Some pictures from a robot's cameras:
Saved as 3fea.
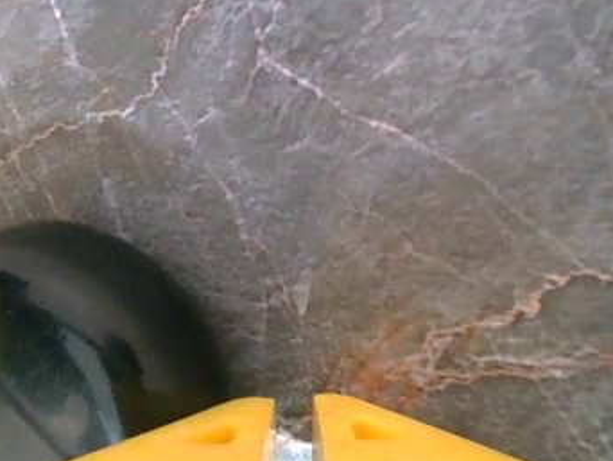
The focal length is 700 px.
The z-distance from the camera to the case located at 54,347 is 86 millimetres.
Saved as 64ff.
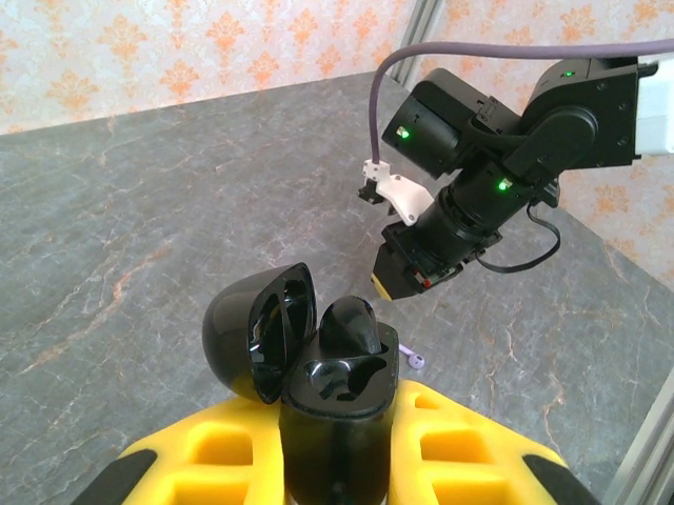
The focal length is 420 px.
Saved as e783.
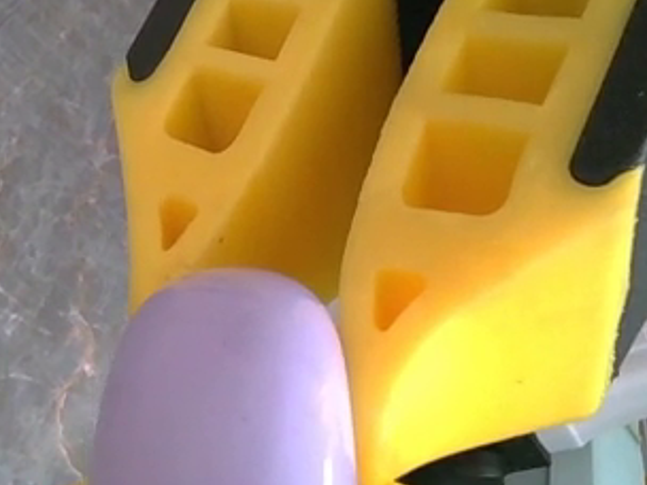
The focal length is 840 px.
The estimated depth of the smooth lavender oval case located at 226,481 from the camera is 55 millimetres.
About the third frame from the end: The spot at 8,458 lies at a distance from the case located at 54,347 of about 21 millimetres.
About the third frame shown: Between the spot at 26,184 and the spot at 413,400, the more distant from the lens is the spot at 26,184.
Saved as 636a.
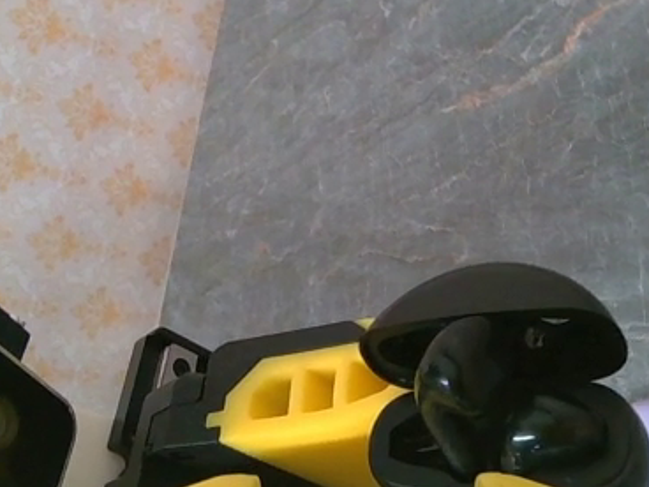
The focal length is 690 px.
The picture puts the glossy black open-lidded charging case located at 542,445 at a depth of 106 millimetres.
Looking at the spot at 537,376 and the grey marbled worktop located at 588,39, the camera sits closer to the spot at 537,376.
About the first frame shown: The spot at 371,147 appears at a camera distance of 80 millimetres.
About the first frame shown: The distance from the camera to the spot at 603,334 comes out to 76 millimetres.
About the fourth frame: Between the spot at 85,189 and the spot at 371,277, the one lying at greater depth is the spot at 85,189.
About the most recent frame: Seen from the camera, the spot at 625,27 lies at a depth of 359 millimetres.
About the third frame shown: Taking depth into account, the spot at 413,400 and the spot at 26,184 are 372 millimetres apart.
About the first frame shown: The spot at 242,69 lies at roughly 84 millimetres from the camera.
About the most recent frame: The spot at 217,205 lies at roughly 680 millimetres from the camera.
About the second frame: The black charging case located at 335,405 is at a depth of 68 millimetres.
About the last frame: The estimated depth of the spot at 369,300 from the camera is 482 millimetres.
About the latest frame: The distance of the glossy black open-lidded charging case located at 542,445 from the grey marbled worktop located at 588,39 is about 326 millimetres.
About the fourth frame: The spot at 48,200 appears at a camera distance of 743 millimetres.
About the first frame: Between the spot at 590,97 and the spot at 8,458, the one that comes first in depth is the spot at 590,97.
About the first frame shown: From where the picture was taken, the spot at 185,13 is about 85 millimetres away.
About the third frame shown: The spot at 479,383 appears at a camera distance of 87 millimetres.
